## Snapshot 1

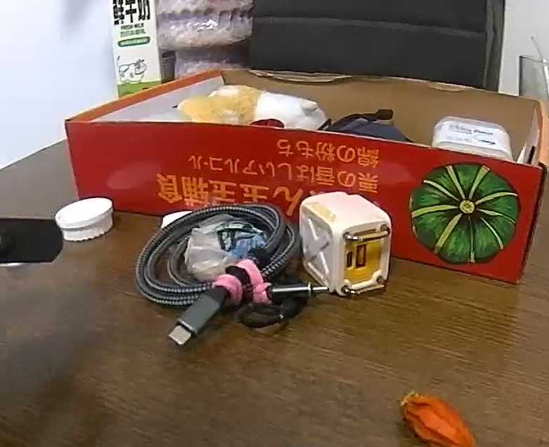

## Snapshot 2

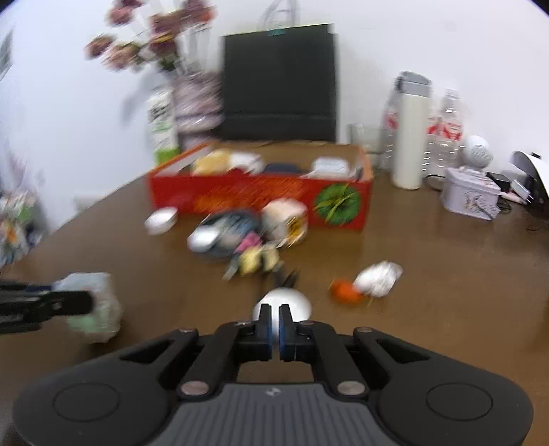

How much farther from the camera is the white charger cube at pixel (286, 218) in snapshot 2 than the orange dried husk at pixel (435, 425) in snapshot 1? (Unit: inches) 5.1 inches.
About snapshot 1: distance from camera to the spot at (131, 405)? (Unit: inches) 7.6 inches.
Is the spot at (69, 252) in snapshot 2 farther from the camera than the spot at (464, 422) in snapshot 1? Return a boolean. True
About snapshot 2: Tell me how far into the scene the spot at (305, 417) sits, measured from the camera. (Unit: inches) 1.7 inches.
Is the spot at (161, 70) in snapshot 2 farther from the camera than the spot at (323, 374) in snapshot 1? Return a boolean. True
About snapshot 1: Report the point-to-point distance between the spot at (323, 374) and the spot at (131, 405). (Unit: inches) 3.1 inches.
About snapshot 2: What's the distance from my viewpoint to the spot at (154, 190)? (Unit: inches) 14.8 inches.
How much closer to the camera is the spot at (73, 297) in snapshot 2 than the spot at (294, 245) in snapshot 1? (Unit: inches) 5.0 inches.
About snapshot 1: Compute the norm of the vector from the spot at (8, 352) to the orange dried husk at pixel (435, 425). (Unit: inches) 8.0 inches.
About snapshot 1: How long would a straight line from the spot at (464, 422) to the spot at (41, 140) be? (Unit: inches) 40.2 inches.
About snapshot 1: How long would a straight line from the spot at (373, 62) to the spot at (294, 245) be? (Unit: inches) 11.7 inches.
